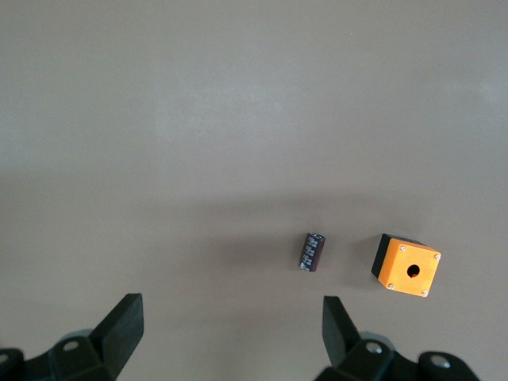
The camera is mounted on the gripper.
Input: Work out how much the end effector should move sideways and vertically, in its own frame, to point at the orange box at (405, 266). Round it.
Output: Right: 25cm, then down: 9cm.
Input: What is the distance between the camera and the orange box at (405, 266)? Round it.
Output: 48cm.
